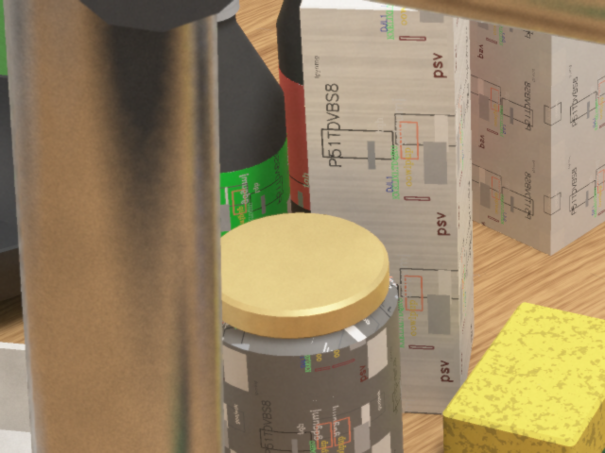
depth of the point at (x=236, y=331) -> about 1.138 m
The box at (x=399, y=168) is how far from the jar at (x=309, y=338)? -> about 0.117 m
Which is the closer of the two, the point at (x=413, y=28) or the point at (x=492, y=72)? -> the point at (x=413, y=28)
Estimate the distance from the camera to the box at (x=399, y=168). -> about 1.210 m
